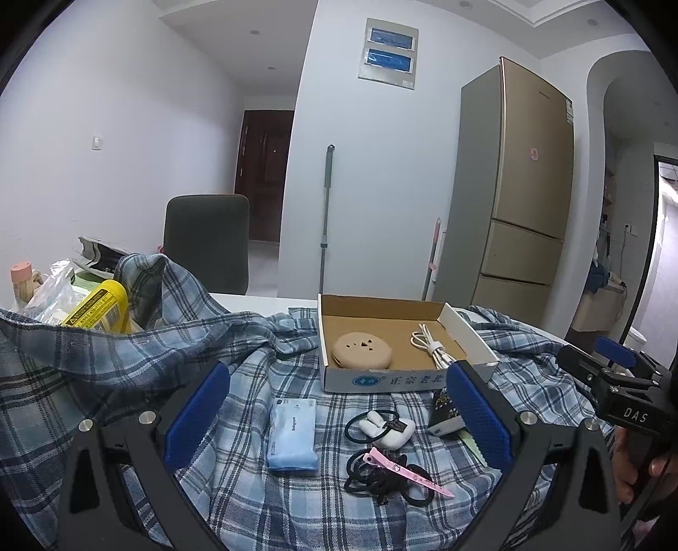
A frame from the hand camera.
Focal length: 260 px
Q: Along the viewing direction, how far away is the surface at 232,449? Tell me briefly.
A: Its depth is about 0.18 m.
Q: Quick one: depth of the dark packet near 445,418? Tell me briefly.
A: 0.23 m or so.
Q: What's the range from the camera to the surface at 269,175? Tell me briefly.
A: Depth: 3.67 m.
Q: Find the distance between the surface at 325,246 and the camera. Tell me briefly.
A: Close to 1.44 m.
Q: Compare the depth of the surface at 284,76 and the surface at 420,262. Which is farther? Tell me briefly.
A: The surface at 284,76 is more distant.
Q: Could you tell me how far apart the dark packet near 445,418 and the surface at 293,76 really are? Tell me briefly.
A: roughly 3.72 m
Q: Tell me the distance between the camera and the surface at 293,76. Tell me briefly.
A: Somewhere near 2.52 m.
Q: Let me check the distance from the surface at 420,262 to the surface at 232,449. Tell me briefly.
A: Best guess: 1.48 m.
